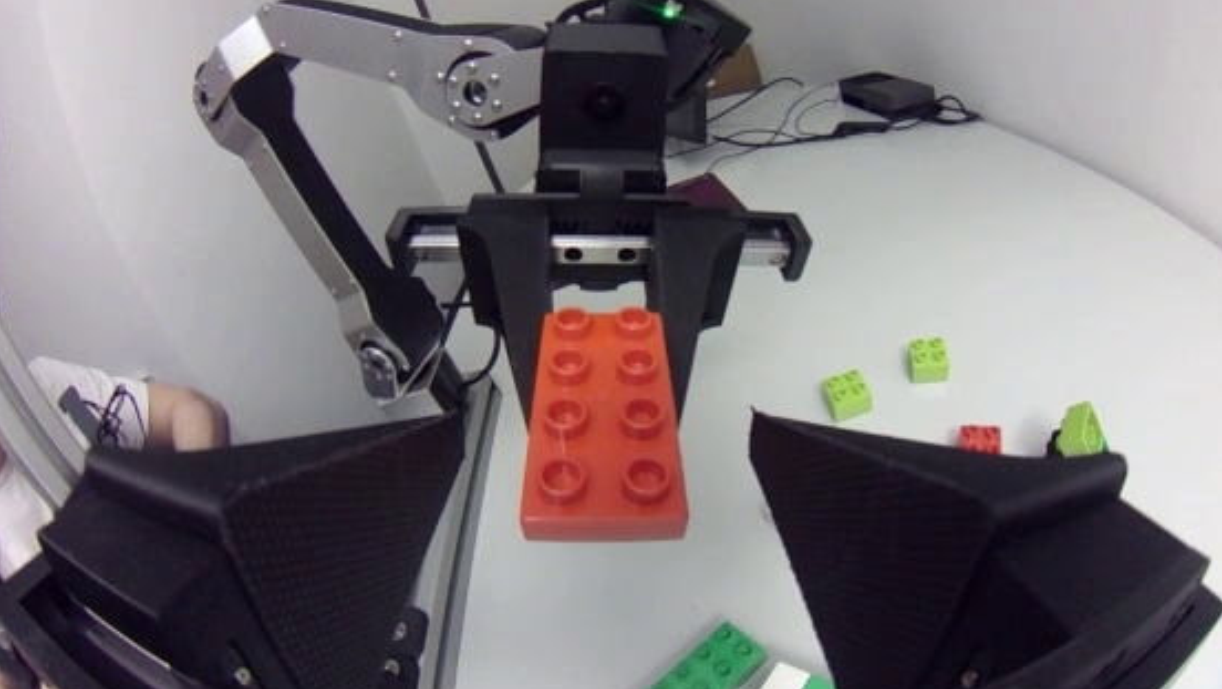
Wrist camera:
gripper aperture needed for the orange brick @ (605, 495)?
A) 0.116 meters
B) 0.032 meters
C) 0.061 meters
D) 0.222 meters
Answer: B
